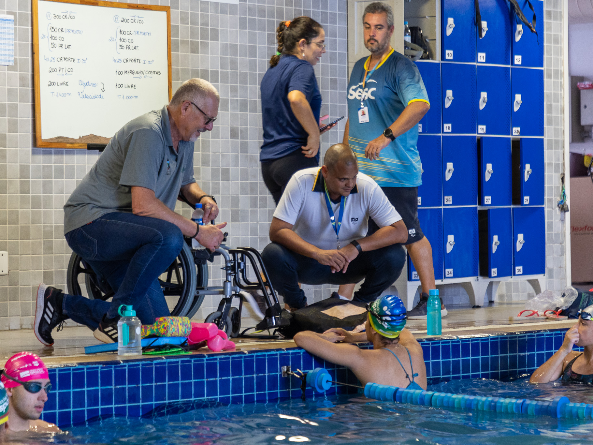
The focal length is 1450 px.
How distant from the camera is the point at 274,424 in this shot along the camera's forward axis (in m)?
5.02

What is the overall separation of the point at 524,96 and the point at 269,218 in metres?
2.32

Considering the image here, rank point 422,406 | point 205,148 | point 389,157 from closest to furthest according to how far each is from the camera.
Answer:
point 422,406 < point 389,157 < point 205,148

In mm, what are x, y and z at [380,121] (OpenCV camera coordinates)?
(500, -600, 8669)

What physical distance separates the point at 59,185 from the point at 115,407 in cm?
425

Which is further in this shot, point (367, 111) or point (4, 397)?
point (367, 111)

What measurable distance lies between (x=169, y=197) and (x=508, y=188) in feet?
16.8

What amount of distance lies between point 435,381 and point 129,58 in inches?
161

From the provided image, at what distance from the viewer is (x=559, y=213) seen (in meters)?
12.4

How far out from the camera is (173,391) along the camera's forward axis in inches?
211

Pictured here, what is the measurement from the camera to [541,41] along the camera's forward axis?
451 inches

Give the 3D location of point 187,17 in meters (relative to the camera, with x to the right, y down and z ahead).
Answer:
(-0.75, -1.40, 9.93)

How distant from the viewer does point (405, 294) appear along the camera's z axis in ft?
34.0

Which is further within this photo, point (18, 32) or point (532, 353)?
point (18, 32)

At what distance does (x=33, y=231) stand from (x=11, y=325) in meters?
0.61

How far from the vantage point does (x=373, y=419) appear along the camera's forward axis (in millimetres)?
5085

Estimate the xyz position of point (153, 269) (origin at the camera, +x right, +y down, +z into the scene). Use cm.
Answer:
(-59, 19, 600)

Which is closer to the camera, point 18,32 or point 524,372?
point 524,372

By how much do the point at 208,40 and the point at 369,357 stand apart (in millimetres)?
4826

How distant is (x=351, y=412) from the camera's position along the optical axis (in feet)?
17.5

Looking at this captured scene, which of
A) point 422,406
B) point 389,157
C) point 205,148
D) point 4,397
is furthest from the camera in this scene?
point 205,148

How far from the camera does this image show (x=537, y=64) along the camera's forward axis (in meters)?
11.4

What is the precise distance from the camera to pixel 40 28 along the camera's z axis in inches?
357
